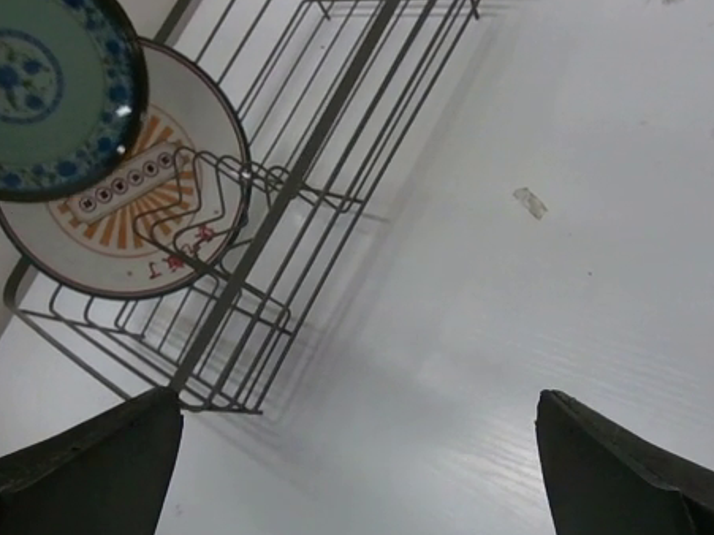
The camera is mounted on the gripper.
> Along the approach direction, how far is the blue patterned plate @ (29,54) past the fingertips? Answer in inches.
It's 10.9 in.
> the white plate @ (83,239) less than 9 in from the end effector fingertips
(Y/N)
N.
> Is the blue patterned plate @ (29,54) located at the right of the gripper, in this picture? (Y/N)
N.
